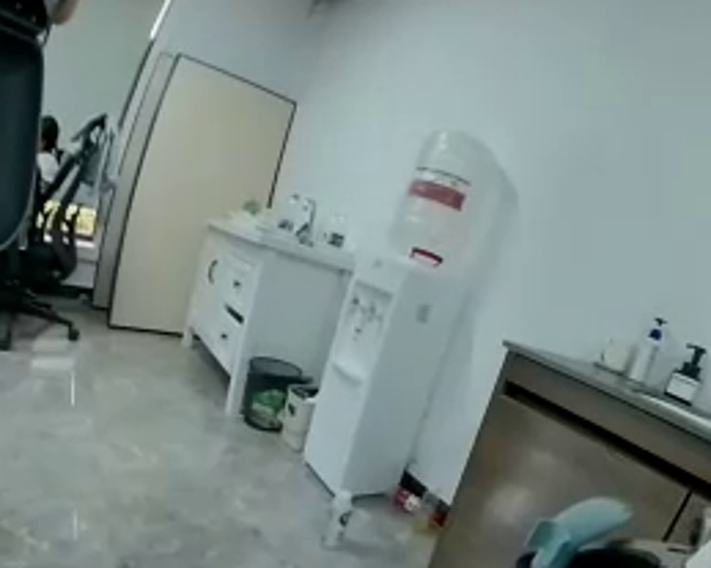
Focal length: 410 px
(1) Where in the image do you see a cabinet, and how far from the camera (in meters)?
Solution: (558, 451), 0.60 m
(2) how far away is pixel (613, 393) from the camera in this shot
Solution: 0.54 m
